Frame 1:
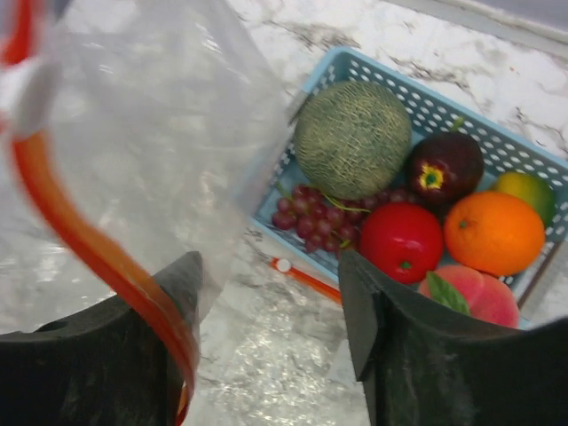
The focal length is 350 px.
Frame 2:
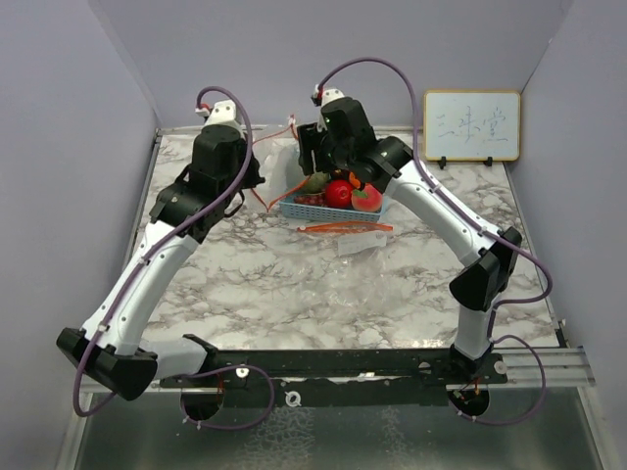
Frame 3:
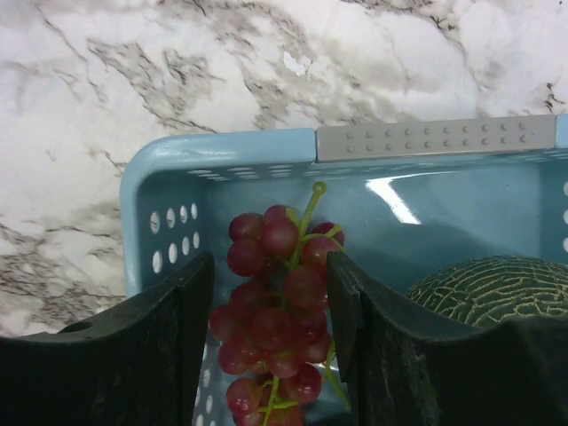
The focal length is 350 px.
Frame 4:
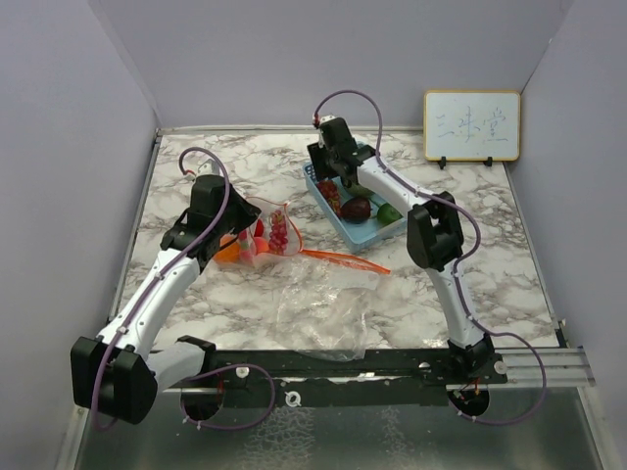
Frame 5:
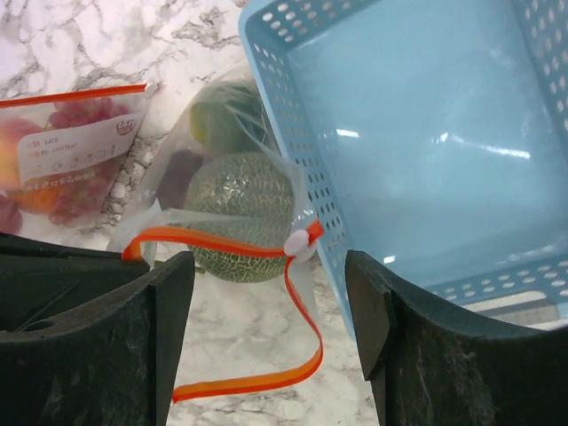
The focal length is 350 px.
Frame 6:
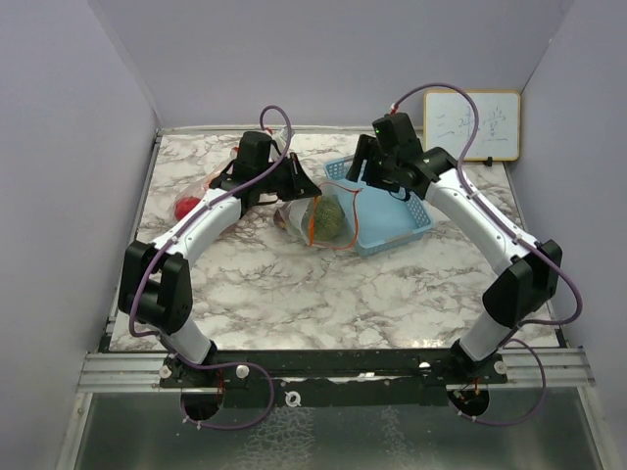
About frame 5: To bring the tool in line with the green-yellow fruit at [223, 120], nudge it left.
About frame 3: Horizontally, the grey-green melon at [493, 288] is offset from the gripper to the right.
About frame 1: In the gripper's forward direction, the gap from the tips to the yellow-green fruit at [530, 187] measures fifteen centimetres.
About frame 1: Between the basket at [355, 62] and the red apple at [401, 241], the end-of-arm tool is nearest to the red apple.
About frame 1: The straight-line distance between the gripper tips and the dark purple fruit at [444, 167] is twenty-two centimetres.
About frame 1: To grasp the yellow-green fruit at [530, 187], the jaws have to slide right.
